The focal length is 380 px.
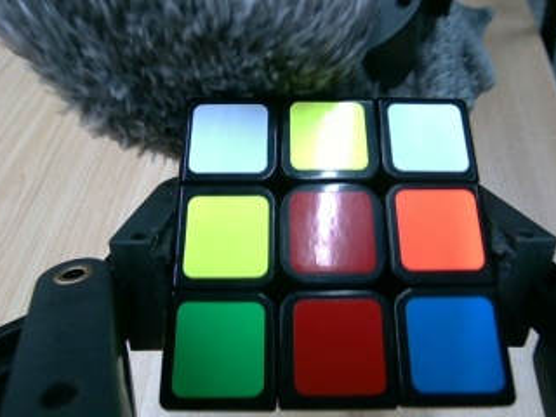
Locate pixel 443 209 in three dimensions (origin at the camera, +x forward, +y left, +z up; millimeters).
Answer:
(74, -33, 0)

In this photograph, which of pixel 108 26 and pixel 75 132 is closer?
pixel 108 26

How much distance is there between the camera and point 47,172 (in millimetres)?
273

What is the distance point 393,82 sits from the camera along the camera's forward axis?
4.07 inches

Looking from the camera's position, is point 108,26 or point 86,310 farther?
point 108,26

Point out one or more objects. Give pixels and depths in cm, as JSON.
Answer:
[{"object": "cube", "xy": [330, 252], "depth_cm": 7.2}]

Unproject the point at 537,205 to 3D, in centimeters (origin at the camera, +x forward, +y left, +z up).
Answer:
(18.2, -12.9, 0.1)

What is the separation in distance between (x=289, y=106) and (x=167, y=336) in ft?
0.175

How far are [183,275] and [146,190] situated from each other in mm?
185

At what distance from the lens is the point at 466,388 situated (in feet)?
0.211

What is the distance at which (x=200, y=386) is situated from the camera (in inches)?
2.64

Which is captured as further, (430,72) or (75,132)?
(75,132)

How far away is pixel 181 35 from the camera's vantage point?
0.085 m

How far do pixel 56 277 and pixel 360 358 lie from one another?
0.057m

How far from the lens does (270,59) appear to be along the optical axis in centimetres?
8.9

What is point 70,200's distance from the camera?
253mm

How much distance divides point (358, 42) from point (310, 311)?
0.063 m

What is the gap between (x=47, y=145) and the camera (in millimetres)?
290
